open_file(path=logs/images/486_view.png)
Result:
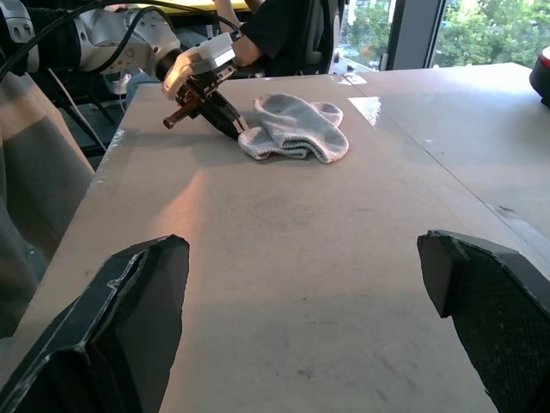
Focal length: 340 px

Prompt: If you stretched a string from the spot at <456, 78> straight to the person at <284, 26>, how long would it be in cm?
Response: 47.1

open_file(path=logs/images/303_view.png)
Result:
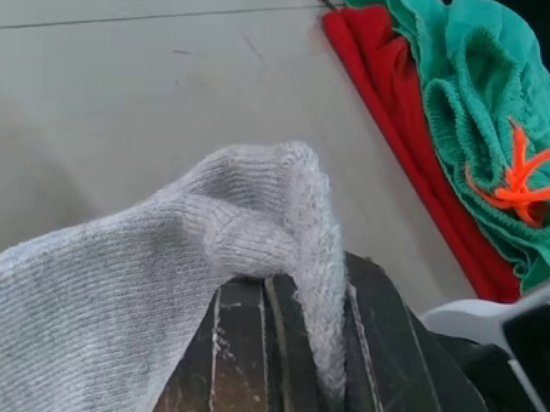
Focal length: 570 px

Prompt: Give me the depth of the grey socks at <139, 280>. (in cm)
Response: 10.4

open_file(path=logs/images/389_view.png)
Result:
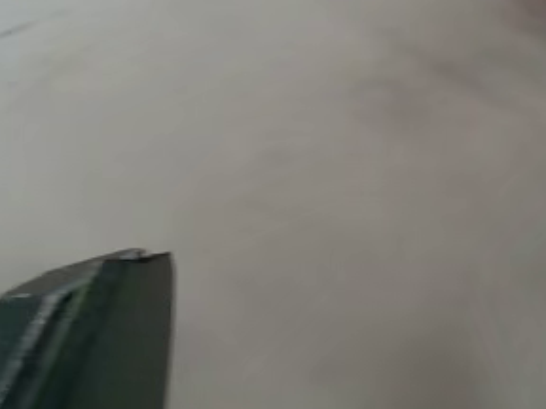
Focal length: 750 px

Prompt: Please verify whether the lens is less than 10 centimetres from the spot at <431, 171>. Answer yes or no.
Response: no

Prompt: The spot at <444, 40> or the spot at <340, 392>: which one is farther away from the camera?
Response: spot at <444, 40>

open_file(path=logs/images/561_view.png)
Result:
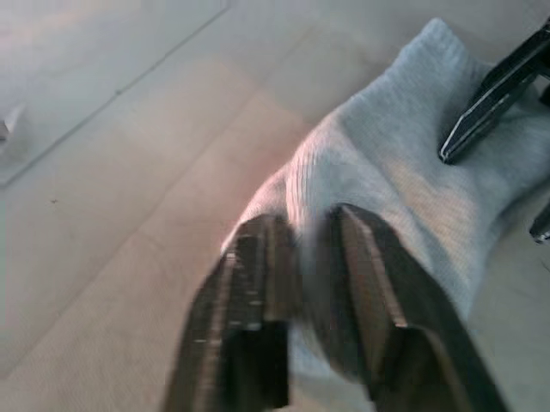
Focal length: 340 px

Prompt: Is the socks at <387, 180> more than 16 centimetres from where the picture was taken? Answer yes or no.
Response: no

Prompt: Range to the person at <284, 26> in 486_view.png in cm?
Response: 88.9

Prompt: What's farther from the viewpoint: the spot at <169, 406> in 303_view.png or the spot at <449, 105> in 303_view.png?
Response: spot at <449, 105> in 303_view.png

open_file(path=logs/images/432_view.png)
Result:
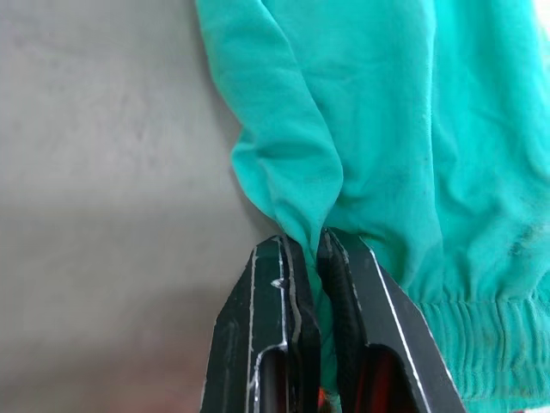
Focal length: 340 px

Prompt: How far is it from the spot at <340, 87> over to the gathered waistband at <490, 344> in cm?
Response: 8.7

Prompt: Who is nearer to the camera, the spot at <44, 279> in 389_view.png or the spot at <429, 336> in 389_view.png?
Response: spot at <44, 279> in 389_view.png

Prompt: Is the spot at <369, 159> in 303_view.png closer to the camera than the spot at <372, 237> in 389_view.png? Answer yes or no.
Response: no

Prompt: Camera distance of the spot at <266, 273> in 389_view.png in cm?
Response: 14.7

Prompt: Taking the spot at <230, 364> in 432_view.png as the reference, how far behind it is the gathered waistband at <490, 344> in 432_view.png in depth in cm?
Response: 3.8

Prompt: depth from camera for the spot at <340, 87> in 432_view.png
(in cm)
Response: 10.3

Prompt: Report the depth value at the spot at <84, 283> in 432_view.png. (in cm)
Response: 8.4

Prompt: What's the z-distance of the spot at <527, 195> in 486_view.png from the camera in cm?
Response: 31.6

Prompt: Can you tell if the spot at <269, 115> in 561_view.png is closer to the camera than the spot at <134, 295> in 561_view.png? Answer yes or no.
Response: no

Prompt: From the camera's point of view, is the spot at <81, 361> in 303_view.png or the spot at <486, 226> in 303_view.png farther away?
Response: spot at <486, 226> in 303_view.png

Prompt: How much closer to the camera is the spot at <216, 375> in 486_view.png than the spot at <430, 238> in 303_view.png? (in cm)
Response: 13.4

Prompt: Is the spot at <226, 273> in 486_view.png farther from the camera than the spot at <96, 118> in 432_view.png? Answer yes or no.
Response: yes

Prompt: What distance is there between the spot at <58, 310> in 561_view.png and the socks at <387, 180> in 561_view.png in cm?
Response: 10.7

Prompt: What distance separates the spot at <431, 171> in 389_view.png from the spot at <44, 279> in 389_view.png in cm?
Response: 10.8

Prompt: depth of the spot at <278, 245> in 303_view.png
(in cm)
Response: 8.4

